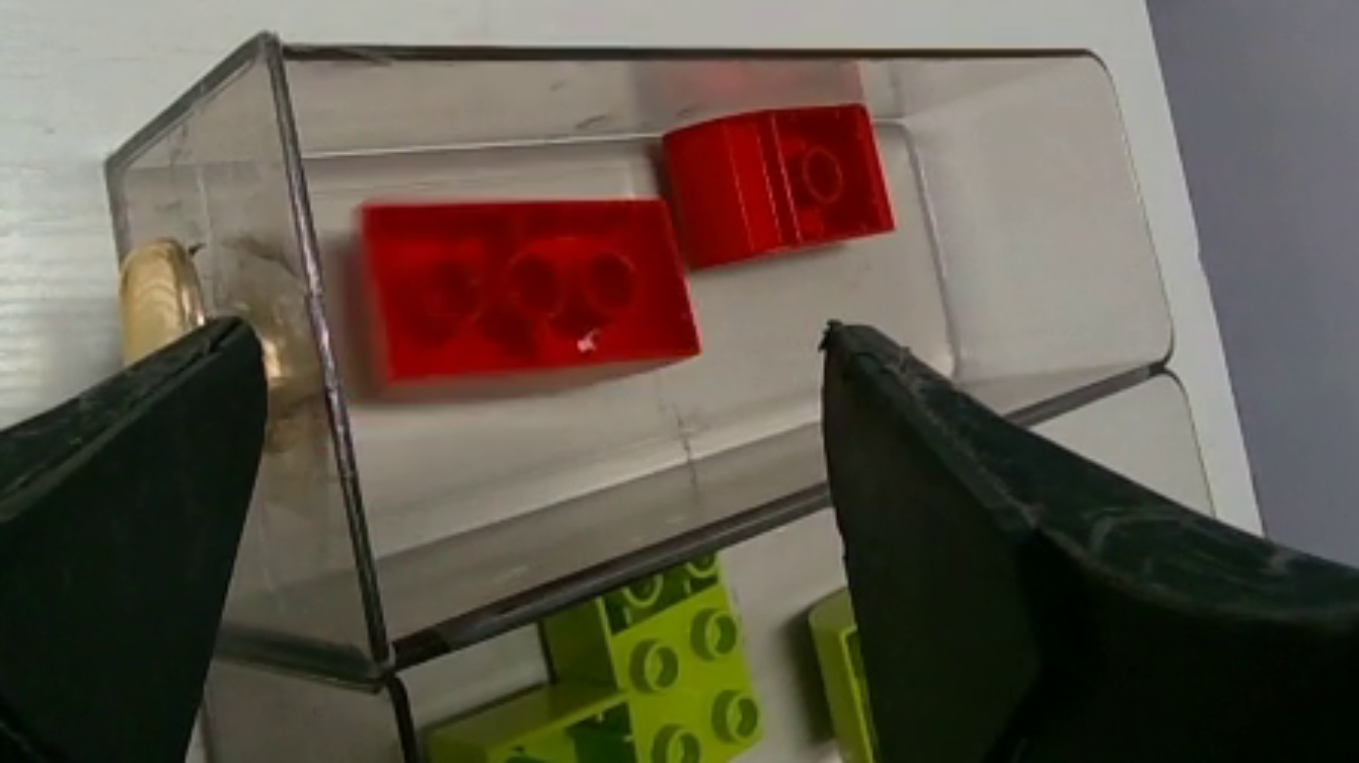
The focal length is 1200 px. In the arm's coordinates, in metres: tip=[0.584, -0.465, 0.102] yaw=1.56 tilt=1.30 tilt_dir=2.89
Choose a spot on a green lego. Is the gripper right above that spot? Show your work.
Green lego: pixel (837, 676)
Where the gripper would land: (265, 422)
Gap right in the picture ≈ 0.129 m
Gap up in the picture ≈ -0.044 m
Picture right, in the arm's axes = (cos(yaw), sin(yaw)) = (cos(1.56), sin(1.56)) = (0.011, 1.000)
Picture up, in the arm's axes = (-sin(yaw), cos(yaw)) = (-1.000, 0.011)
Move = gap right · picture right + gap up · picture up = 0.129 · (0.011, 1.000) + (-0.044) · (-1.000, 0.011) = (0.045, 0.129) m
Goal = tip + move = (0.584, -0.465) + (0.045, 0.129) = (0.629, -0.336) m
Distance to move = √(0.045² + 0.129²) = 0.137 m
Lined up (within 0.02 m)? 0.137 ≥ 0.02, so no
